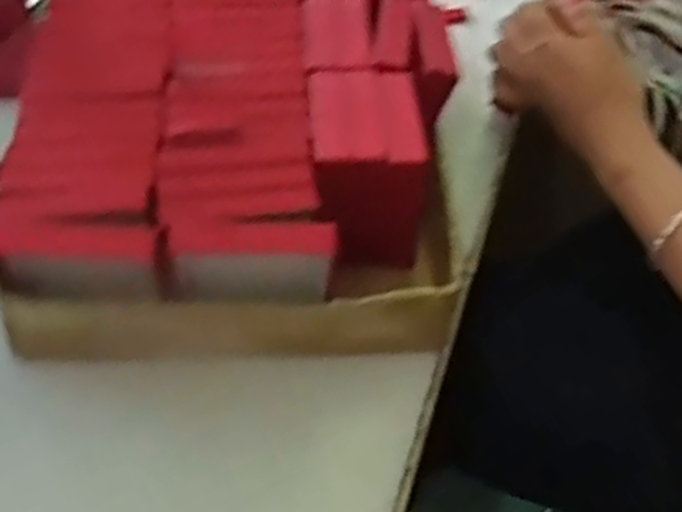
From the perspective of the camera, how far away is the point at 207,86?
578 mm

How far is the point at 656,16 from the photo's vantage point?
3.947ft

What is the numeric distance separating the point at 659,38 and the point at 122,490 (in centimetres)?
101.1

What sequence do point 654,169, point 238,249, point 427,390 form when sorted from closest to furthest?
point 238,249 < point 427,390 < point 654,169

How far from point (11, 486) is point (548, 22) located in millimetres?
472

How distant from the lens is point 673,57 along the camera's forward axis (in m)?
1.206

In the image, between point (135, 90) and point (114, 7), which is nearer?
point (135, 90)

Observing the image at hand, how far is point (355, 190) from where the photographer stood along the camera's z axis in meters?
0.534

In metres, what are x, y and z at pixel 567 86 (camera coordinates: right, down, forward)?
(0.156, -0.116, 0.632)

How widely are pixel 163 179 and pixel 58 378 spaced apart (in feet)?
0.430

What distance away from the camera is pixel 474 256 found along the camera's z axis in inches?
24.53

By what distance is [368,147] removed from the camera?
53.6 cm

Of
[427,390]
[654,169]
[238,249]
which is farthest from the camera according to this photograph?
[654,169]

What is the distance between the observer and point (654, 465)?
723 millimetres

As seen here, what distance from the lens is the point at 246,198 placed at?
0.504 m

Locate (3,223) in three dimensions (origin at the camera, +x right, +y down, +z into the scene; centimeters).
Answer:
(-18.5, -1.8, 47.7)

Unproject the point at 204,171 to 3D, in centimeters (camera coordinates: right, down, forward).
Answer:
(-8.1, -4.9, 51.8)

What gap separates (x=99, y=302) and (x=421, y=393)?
197mm

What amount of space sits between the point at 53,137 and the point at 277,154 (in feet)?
0.453

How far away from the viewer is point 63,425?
477mm

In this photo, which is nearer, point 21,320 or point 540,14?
point 21,320

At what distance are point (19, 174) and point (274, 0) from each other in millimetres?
250
